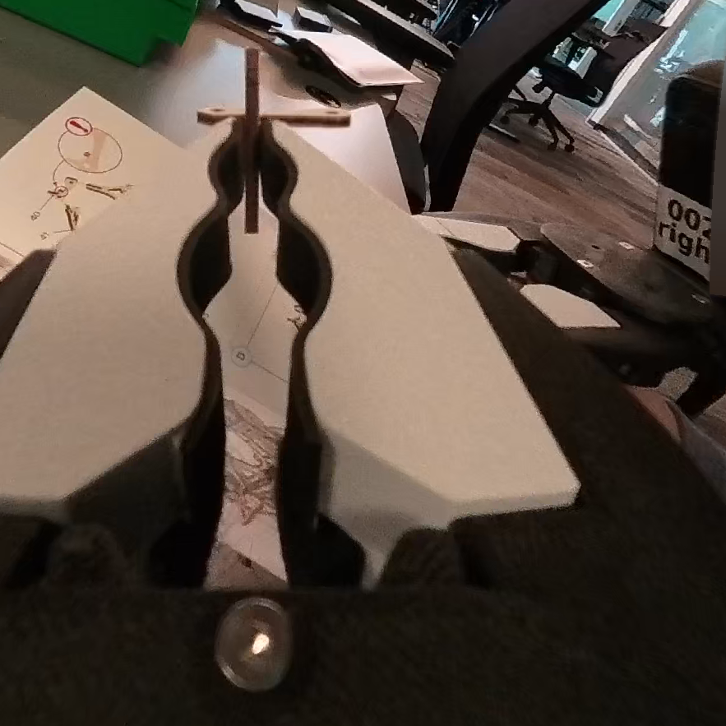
pixel 478,293 depth (from camera):
93 millimetres
est. distance pixel 137,5 to pixel 210,71:
96 millimetres
sensor-to-pixel 210,71 distance:
443 millimetres
closer to camera (pixel 137,5 vs pixel 383,14):
pixel 137,5
depth reading for pixel 351,55:
621 millimetres
camera-to-pixel 474,590 distance:
62 millimetres
pixel 591,61 camera depth:
4728 millimetres
